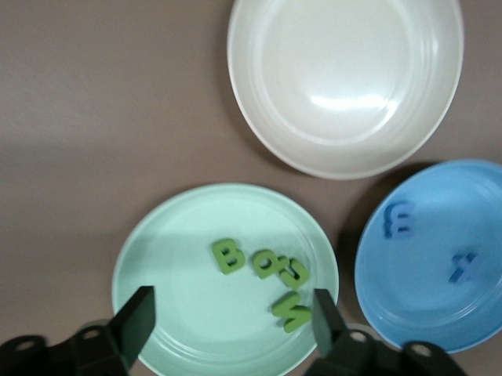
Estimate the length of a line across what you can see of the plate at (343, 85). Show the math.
Actual size ≈ 18.2 cm
Edges: (233, 89), (455, 89)
Size in pixels = 455 - 233 = 222 px
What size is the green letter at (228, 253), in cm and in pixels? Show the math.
Actual size ≈ 3.0 cm
Edges: (221, 240), (236, 269)
Size in pixels = √((236 - 221)² + (269 - 240)²) = 33 px
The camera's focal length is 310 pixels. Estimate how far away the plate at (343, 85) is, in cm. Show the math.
Depth = focal length × actual size / size in pixels = 310 × 18.2 / 222 = 25.4 cm
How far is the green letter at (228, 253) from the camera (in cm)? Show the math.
Depth = focal length × actual size / size in pixels = 310 × 3.0 / 33 = 28.2 cm
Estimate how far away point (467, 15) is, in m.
0.272
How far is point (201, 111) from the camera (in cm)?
26.0
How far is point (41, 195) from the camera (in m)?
0.257
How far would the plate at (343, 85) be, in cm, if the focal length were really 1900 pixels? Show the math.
Depth = focal length × actual size / size in pixels = 1900 × 18.2 / 222 = 155.8 cm
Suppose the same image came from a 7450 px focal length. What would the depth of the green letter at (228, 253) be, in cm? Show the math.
Depth = focal length × actual size / size in pixels = 7450 × 3.0 / 33 = 677.3 cm
